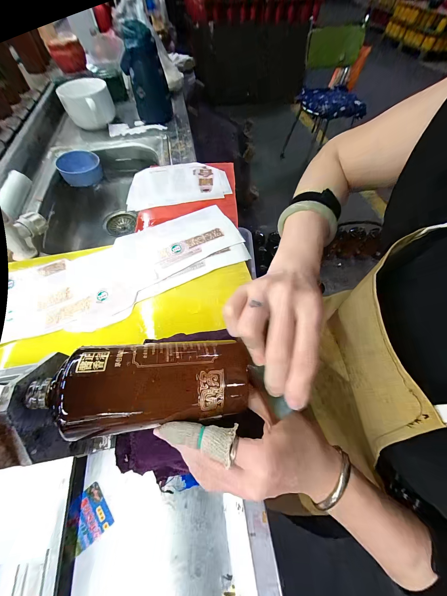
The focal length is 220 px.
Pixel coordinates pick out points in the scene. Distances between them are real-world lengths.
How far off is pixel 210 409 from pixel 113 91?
1.18 meters

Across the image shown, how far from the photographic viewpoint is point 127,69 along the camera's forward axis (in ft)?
2.02

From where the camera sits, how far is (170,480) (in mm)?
247

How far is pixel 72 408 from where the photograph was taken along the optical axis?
178 millimetres

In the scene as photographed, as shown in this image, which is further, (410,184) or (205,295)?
(205,295)

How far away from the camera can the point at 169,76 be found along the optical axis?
0.75 metres

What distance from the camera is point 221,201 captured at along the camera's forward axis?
493mm

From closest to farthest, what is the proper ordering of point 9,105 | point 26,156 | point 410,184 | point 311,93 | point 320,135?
point 410,184 → point 26,156 → point 9,105 → point 311,93 → point 320,135

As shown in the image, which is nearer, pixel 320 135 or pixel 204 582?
pixel 204 582

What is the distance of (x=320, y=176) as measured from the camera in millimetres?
307

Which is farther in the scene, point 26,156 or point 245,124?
point 245,124

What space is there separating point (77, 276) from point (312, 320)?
39.7cm

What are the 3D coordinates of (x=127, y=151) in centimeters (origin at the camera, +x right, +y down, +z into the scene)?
(-29.2, -44.7, 65.8)

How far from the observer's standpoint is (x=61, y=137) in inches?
27.76

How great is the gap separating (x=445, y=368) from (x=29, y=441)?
0.34 metres

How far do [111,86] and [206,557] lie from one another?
1291 millimetres

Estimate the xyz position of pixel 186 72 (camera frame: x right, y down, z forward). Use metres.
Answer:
(-0.215, -1.322, 1.261)

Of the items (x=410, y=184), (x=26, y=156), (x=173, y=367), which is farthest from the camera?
(x=26, y=156)

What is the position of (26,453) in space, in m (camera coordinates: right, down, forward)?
(-0.167, 0.132, 0.183)

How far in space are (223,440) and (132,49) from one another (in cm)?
92.5

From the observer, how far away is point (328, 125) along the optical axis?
77.95 inches

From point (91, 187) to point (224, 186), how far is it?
1.364 ft

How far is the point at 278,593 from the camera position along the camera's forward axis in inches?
7.90
